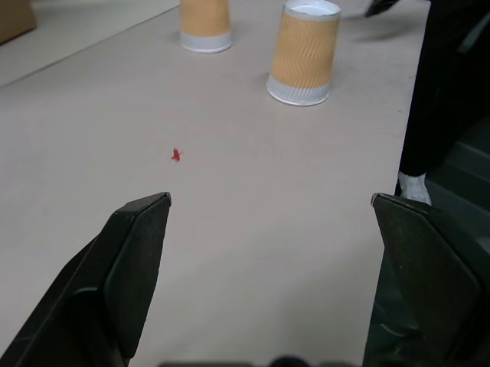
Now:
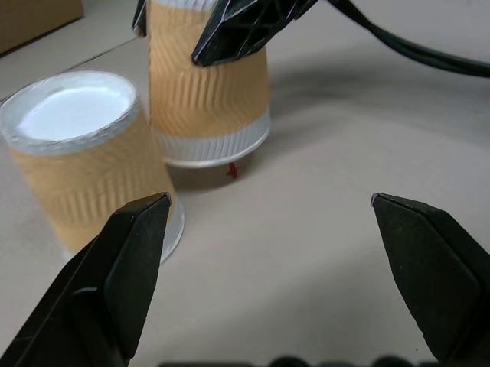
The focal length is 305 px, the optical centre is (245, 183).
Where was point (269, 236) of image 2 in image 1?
[205, 206]
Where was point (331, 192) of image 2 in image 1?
[261, 169]
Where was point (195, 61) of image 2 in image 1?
moved
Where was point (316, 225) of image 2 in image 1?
[245, 195]
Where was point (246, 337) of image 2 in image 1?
[182, 281]
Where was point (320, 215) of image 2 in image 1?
[249, 187]
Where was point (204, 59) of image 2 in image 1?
moved
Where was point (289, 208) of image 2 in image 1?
[223, 183]
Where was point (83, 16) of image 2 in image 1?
[38, 24]
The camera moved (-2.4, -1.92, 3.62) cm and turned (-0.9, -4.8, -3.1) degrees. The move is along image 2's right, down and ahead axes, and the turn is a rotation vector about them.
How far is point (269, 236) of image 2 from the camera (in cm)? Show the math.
Match in image 1: (205, 206)
Lens distortion: small
Corrected for the turn = (205, 206) rotated by (0.9, 4.8, 3.1) degrees = (230, 200)
Parallax in x = 230 - 269 = -39 px
Pixels from centre = 230 - 245 = -15 px
Depth = (focal length * move right - pixels from centre * move ahead) / parallax = (305 * (-2.4) - (-15) * 3.62) / (-39) = (-732 - (-54.3)) / (-39) = -677.7 / (-39) = 17.4 cm
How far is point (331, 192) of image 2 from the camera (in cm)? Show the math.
Match in image 1: (261, 169)
Lens distortion: small
Corrected for the turn = (261, 169) rotated by (0.9, 4.8, 3.1) degrees = (288, 166)
Parallax in x = 288 - 331 = -43 px
Pixels from centre = 288 - 245 = 43 px
Depth = (focal length * move right - pixels from centre * move ahead) / parallax = (305 * (-2.4) - 43 * 3.62) / (-43) = (-732 - 155.66) / (-43) = -887.66 / (-43) = 20.6 cm
